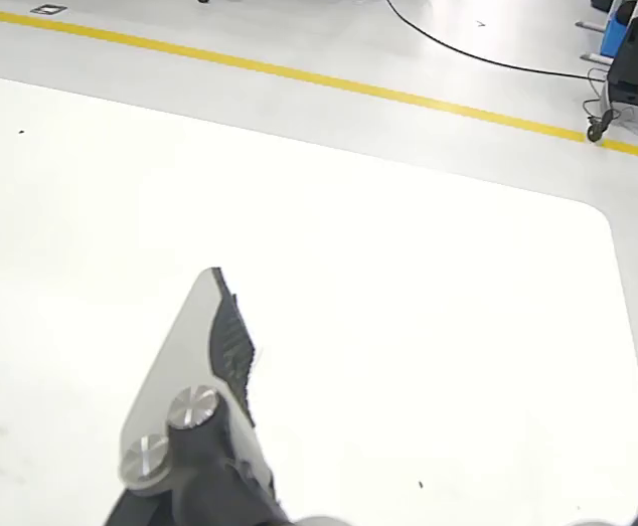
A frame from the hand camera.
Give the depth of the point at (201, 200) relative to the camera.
45.5 cm
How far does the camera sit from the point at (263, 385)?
33.0 cm
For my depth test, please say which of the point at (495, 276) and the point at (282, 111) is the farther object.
The point at (282, 111)
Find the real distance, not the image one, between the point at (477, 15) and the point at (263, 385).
338.0 cm
